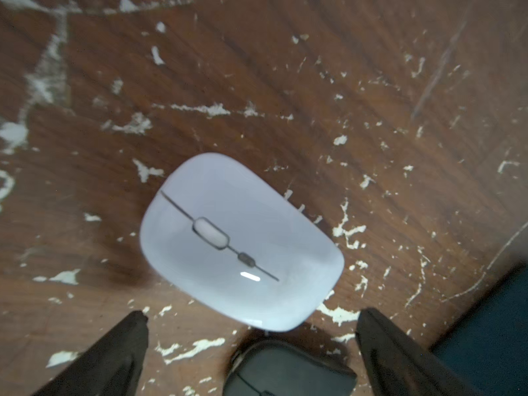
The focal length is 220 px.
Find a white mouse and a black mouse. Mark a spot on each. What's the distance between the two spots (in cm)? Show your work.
White mouse: at (229, 242), depth ≈ 9.0 cm
Black mouse: at (273, 369), depth ≈ 12.6 cm
Gap in the image plane ≈ 7.8 cm
Depth gap = 12.6 - 9.0 = 3.6 cm
Straight-line distance = √(gap in the image plane² + depth gap²) = √(7.8² + 3.6²) = 8.6 cm
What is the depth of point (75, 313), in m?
0.102
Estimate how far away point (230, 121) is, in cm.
9.8
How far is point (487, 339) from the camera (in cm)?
19.3
